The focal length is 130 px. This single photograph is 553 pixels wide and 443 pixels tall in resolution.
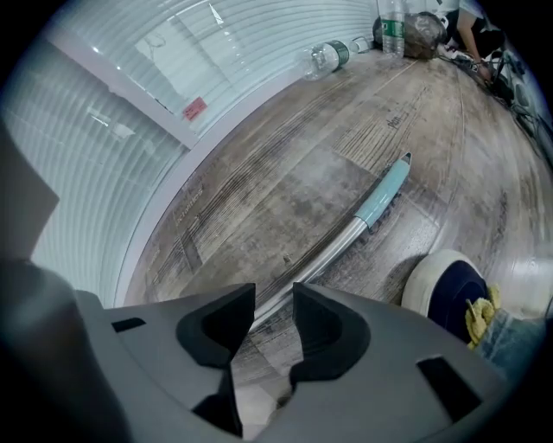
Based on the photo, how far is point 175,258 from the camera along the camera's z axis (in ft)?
0.732

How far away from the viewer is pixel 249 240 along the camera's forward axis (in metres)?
0.173

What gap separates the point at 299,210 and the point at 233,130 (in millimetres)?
271

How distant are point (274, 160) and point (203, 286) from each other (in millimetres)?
232

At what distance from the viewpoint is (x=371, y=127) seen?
0.150 m

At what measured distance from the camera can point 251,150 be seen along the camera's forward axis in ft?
0.734

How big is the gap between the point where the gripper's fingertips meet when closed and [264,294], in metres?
0.056

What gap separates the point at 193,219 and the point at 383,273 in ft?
0.997

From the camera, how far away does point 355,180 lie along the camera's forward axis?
5.61 inches

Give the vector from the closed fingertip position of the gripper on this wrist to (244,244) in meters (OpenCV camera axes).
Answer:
(-0.036, -0.019, 0.067)

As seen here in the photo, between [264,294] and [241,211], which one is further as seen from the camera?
[241,211]

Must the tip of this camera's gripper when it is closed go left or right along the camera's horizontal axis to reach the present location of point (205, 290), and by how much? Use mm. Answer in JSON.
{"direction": "left", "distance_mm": 106}

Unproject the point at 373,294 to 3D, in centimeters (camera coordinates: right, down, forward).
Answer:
(10.1, 7.8, 10.6)

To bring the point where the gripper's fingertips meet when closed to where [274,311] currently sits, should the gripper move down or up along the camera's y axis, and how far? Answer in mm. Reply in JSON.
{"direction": "down", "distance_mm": 52}

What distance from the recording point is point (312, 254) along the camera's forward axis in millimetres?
140

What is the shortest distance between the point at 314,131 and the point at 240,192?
156mm

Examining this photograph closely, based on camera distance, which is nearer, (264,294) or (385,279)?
(385,279)

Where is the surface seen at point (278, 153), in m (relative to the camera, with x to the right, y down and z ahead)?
(0.004, -0.106, 0.197)

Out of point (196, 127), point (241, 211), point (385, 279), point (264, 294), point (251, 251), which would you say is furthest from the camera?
point (196, 127)

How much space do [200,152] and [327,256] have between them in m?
0.336

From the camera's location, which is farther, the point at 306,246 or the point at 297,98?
the point at 297,98

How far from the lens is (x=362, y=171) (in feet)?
0.465

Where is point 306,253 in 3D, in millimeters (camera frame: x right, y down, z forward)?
(34, 39, 143)

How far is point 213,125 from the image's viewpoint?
0.799ft

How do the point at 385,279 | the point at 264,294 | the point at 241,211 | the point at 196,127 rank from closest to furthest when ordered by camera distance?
the point at 385,279 < the point at 264,294 < the point at 241,211 < the point at 196,127

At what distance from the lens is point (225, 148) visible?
0.259 m

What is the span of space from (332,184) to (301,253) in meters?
0.092
